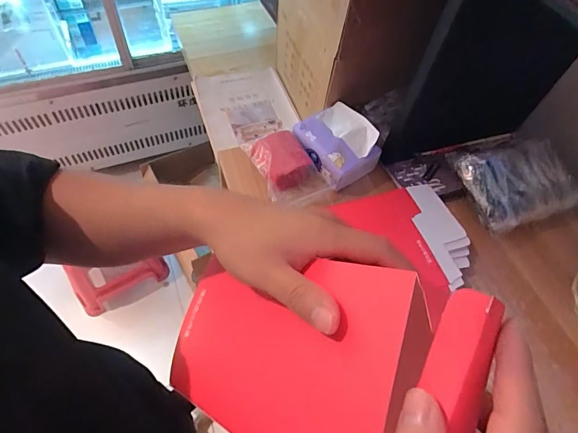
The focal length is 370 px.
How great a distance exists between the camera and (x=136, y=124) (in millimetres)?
1351

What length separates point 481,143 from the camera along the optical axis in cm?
72.7

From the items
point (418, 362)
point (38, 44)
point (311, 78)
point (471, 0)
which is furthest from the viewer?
point (38, 44)

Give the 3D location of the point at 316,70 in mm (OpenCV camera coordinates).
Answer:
(51, -273, 690)

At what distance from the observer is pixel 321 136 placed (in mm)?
647

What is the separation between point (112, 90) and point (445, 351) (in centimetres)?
133.0

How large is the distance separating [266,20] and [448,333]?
1012mm

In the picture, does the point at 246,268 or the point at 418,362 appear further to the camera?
the point at 246,268

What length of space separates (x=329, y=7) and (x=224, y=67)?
1.214 feet

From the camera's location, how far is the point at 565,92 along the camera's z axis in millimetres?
676

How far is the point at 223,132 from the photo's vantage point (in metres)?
0.806

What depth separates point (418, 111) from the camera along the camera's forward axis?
2.073ft

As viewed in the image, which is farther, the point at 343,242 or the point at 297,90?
the point at 297,90

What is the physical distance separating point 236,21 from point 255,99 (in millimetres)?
286

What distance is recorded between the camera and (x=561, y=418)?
49.9 centimetres

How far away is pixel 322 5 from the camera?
624 mm

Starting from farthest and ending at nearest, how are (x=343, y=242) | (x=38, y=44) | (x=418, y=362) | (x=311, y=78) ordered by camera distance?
(x=38, y=44) > (x=311, y=78) > (x=343, y=242) > (x=418, y=362)

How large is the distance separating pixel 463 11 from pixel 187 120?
1139 millimetres

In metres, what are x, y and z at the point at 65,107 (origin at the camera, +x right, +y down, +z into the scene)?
(-0.736, -0.361, 1.194)

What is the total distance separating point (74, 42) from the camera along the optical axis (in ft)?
4.581

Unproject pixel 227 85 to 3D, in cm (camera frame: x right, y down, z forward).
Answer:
(-14.5, -30.9, 86.1)

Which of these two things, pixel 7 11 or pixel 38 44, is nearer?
pixel 7 11

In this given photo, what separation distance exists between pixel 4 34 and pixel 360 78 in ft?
3.354
